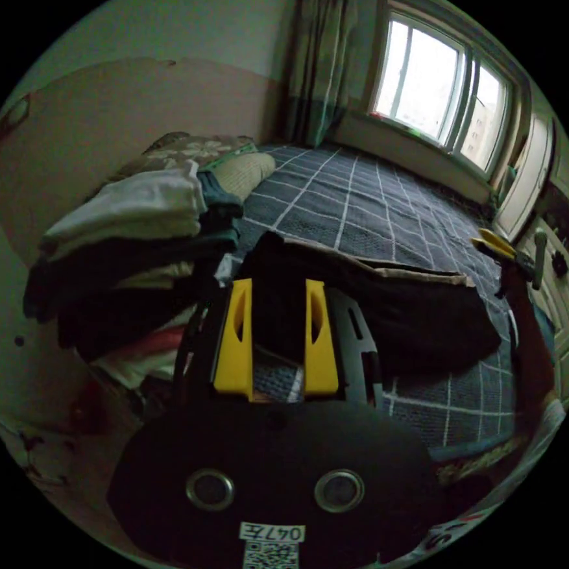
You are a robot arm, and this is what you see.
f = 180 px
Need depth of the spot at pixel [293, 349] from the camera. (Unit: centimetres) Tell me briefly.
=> Approximately 40.8 centimetres.
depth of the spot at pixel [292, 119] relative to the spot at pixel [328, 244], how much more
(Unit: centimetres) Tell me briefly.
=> Roughly 84.1 centimetres farther from the camera.
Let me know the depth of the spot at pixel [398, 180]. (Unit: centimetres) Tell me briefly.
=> Somewhere near 150.8 centimetres.
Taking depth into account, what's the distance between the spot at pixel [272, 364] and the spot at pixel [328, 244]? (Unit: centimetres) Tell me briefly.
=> Straight line: 47.6 centimetres.
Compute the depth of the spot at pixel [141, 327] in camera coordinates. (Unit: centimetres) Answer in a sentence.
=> I'd estimate 27.3 centimetres.
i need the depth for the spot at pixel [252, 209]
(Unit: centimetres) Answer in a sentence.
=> It's 74.0 centimetres away.
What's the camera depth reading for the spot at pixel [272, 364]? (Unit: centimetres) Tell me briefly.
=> Maybe 38.6 centimetres.
